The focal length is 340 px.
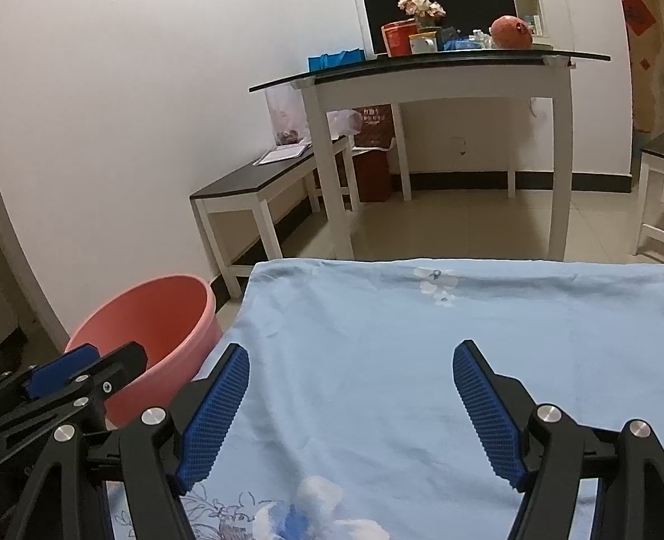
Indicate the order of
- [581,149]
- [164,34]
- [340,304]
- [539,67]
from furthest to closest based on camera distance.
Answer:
[581,149] > [164,34] > [539,67] > [340,304]

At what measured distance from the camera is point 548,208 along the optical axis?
4.867 feet

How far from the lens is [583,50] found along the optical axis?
1.171 m

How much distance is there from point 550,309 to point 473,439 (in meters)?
0.161

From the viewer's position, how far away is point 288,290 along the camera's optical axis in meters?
0.405

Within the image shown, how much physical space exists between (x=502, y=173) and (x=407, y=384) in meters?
1.842

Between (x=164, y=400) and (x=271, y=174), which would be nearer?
(x=164, y=400)

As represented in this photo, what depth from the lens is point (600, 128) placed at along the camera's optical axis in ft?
4.488

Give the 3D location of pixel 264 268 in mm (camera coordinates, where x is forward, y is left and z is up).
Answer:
(455, 91, 2)

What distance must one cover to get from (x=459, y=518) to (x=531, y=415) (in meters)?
0.146

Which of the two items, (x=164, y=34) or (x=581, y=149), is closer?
(x=164, y=34)

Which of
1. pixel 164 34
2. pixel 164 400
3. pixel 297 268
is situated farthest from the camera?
pixel 164 34

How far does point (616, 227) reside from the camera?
1.197 m

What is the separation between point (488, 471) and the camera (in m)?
0.177

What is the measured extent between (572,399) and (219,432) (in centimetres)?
24.7

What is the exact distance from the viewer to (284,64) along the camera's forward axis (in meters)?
1.637

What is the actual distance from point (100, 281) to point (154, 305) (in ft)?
1.817

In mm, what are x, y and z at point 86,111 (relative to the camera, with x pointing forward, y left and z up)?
(709, 711, 440)

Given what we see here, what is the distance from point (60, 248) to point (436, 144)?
6.065 ft

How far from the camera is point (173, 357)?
28.9 centimetres

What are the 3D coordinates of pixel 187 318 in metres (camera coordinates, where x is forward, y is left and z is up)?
(0.453, 0.206, -0.070)

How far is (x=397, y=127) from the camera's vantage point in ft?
5.528
